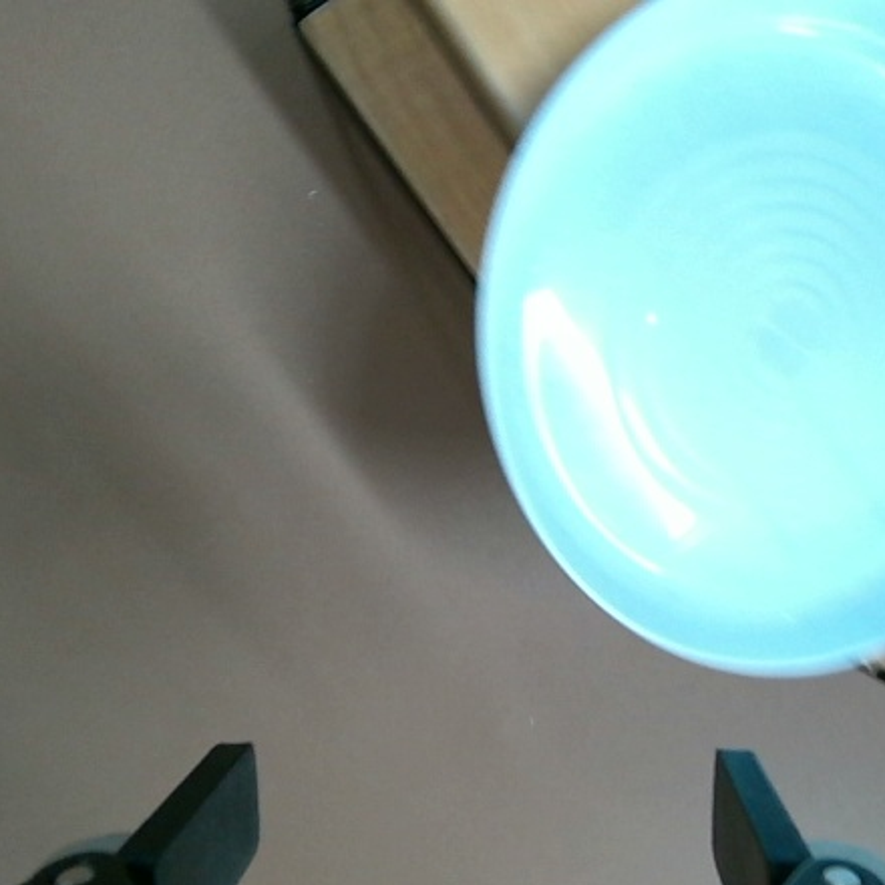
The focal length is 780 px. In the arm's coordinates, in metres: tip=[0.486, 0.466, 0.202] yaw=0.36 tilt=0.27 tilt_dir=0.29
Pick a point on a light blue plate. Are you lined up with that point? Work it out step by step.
Light blue plate: pixel (787, 302)
Where the gripper would land: (398, 556)
Error right in the picture ~ 0.096 m
Error up in the picture ~ 0.102 m
Picture right, in the arm's axes = (cos(yaw), sin(yaw)) = (cos(0.36), sin(0.36)) = (0.936, 0.352)
Picture up, in the arm's axes = (-sin(yaw), cos(yaw)) = (-0.352, 0.936)
Move = error right * picture right + error up * picture up = 0.096 * (0.936, 0.352) + 0.102 * (-0.352, 0.936) = (0.054, 0.129) m
Target = tip + move = (0.486, 0.466) + (0.054, 0.129) = (0.540, 0.595) m
Length of the move = sqrt(0.054**2 + 0.129**2) = 0.140 m
Lined up (within 0.02 m)? 0.140 >= 0.02, so no
